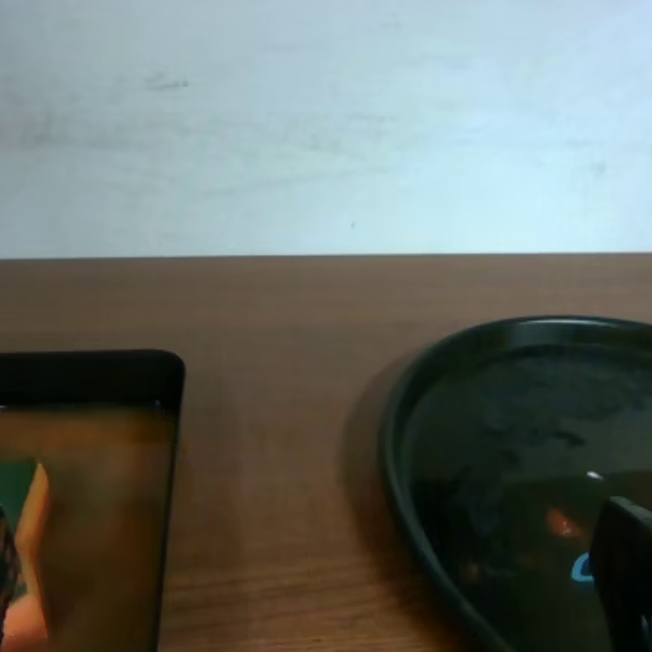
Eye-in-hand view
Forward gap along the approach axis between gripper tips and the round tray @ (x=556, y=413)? Approximately 267 millimetres
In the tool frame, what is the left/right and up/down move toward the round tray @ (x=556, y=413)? 173 millimetres to the right; 160 millimetres down
